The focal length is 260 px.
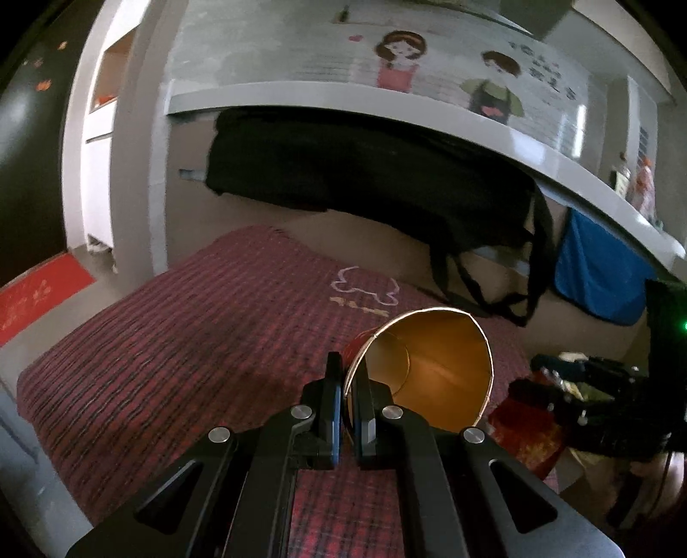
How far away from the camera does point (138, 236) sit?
54.4 centimetres

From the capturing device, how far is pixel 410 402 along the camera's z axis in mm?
150

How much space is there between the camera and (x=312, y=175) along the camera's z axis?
440mm

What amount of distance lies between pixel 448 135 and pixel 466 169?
6.3cm

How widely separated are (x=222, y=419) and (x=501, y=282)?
48.4 centimetres

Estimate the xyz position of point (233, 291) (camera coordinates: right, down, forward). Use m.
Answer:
(-0.154, 0.002, 0.348)

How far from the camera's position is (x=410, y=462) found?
5.2 cm

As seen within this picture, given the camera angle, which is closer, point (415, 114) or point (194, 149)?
point (415, 114)

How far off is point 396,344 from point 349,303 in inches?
9.09

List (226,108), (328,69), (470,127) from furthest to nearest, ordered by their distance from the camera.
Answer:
(328,69)
(226,108)
(470,127)

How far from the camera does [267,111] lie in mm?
415

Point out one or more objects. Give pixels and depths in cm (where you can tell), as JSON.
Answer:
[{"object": "white shelf", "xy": [387, 103], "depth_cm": 34.7}, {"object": "red plaid bed cover", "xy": [193, 344], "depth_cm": 24.8}, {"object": "red paper cup", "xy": [430, 369], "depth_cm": 14.9}, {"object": "black bag", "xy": [365, 171], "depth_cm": 40.6}, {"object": "can", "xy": [524, 434], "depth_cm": 13.4}, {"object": "blue cloth", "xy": [597, 270]}]

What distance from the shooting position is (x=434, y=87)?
72.7 cm

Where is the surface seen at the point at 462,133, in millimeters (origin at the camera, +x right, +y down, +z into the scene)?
(187, -247, 332)

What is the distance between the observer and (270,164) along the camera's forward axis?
43.8 cm

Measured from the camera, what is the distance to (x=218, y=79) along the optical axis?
21.47 inches

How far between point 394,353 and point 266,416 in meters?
0.127

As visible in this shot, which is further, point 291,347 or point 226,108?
point 226,108
